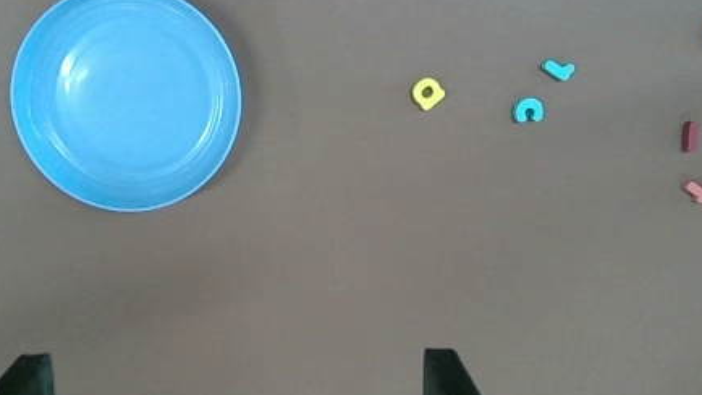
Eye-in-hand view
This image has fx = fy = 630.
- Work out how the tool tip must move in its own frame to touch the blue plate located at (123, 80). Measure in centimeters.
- 13.0 cm to the left / 7.0 cm up / 39.6 cm forward
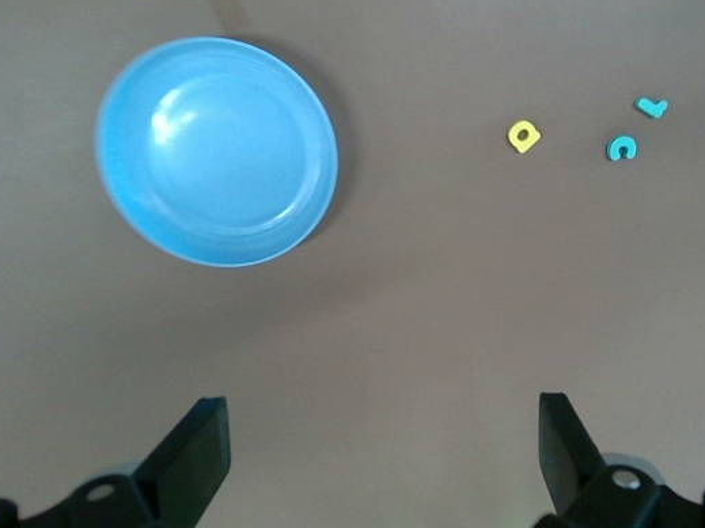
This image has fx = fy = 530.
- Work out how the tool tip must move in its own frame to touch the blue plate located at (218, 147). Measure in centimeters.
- 16.7 cm to the left / 8.9 cm up / 30.3 cm forward
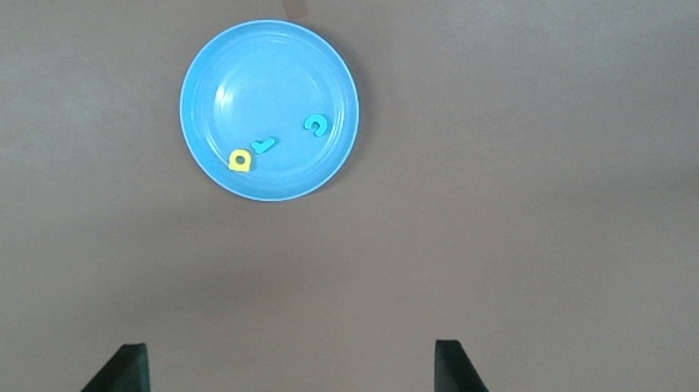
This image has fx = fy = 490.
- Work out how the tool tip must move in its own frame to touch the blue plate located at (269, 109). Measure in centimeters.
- 5.3 cm to the left / 9.7 cm up / 39.2 cm forward
